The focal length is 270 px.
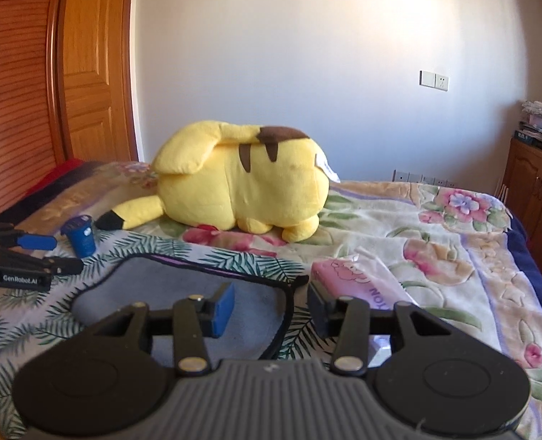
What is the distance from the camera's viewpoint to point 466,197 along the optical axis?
605 millimetres

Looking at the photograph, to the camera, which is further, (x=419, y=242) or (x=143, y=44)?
(x=143, y=44)

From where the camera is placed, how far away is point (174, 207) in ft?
1.673

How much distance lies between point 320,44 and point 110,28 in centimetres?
129.4

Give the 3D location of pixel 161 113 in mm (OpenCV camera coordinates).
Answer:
(-719, -703, 1537)

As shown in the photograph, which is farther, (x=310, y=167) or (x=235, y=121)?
(x=235, y=121)

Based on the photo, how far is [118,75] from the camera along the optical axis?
4.302ft

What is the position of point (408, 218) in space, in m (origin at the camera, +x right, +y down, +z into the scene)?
(0.323, -0.004, 0.565)

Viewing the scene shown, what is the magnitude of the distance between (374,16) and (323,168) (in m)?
1.136

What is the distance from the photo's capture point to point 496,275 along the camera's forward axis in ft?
1.236

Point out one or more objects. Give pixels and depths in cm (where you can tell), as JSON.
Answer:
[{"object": "towel", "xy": [171, 287], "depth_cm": 34.4}, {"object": "wooden wardrobe", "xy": [38, 79]}]

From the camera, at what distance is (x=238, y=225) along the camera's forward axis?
1.735 ft

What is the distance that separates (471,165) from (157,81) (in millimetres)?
1967

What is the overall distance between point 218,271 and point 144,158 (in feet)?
5.494

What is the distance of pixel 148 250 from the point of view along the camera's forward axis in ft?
1.424

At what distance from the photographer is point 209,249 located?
1.436 feet

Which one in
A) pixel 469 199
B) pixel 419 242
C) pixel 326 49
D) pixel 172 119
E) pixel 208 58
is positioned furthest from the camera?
pixel 172 119

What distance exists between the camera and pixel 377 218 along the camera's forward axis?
57.3 cm
